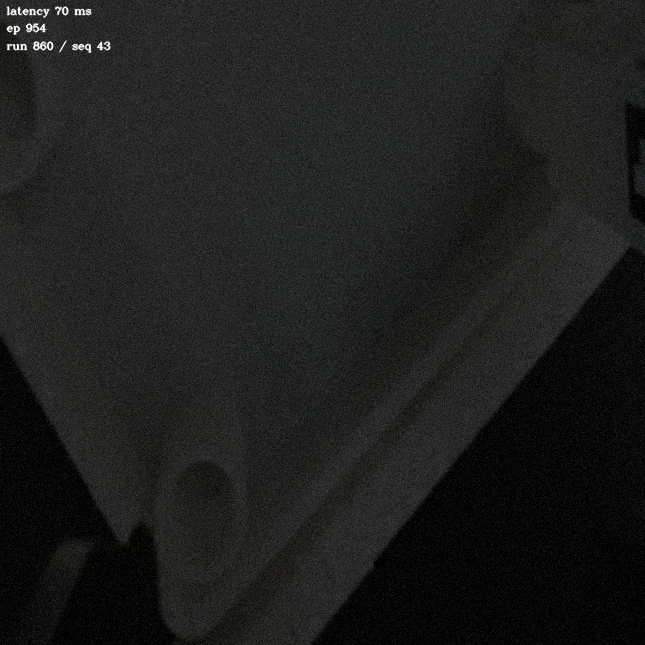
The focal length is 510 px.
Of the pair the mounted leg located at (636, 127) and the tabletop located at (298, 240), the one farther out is the tabletop.
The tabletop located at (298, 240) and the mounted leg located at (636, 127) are 0.116 m apart.
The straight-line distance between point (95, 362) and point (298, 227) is 0.082 m.
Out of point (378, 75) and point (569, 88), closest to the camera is point (569, 88).
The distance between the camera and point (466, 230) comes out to 0.213 m.
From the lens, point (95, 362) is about 0.196 m away.
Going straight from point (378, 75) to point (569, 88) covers 0.067 m.
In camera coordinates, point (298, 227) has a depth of 0.200 m.
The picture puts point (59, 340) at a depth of 0.180 m.
